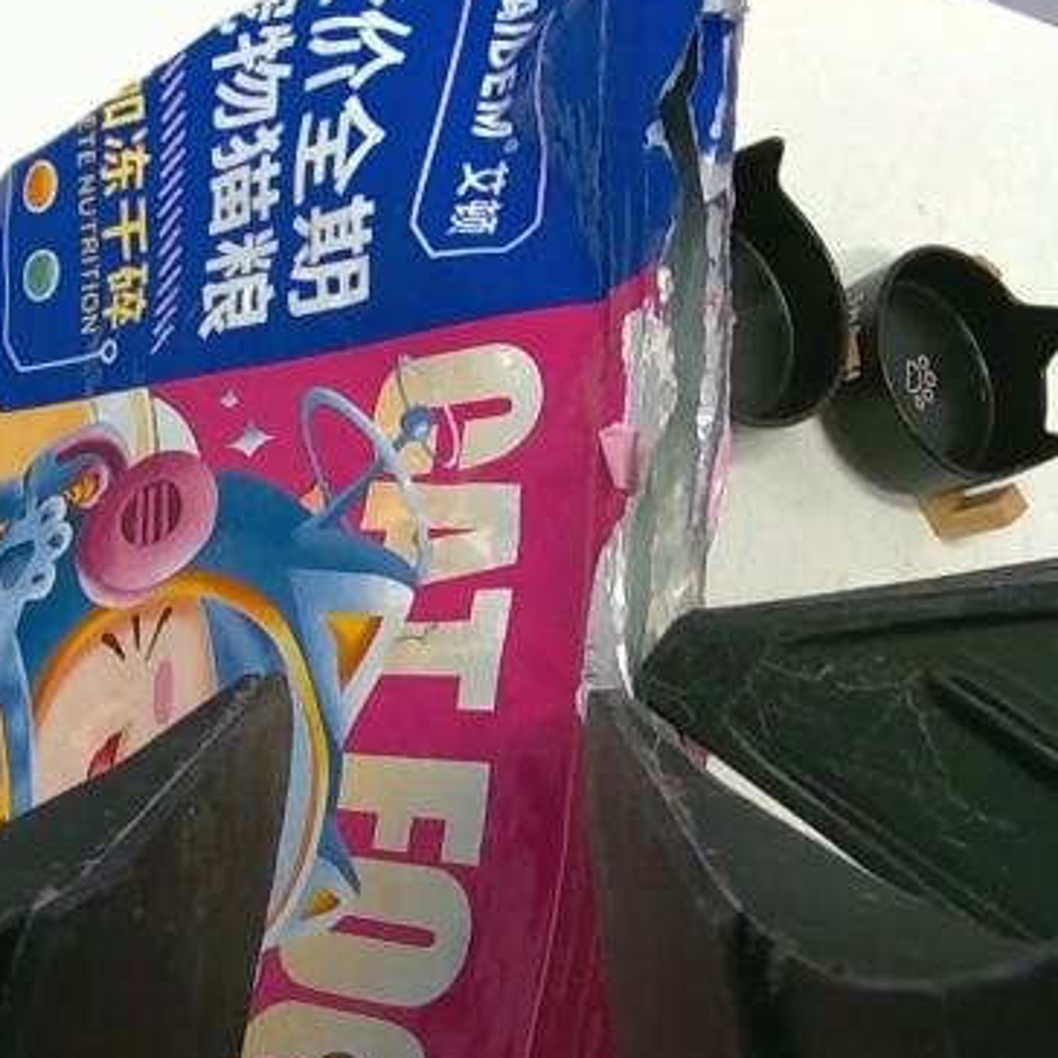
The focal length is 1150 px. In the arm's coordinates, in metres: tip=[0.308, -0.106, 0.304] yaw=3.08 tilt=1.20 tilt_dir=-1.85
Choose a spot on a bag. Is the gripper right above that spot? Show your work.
Bag: pixel (312, 373)
Spot straight below the gripper: (351, 730)
Gap right in the picture ≈ -0.003 m
Gap up in the picture ≈ 0.066 m
Picture right, in the arm's axes = (cos(yaw), sin(yaw)) = (cos(3.08), sin(3.08)) = (-0.998, 0.062)
Picture up, in the arm's axes = (-sin(yaw), cos(yaw)) = (-0.062, -0.998)
Move = gap right × picture right + gap up × picture up = -0.003 × (-0.998, 0.062) + 0.066 × (-0.062, -0.998) = (-0.001, -0.066) m
Goal = tip + move = (0.308, -0.106) + (-0.001, -0.066) = (0.307, -0.172) m
Distance to move = √((-0.001)² + (-0.066)²) = 0.066 m
Lined up (within 0.02 m)? 0.066 ≥ 0.02, so no
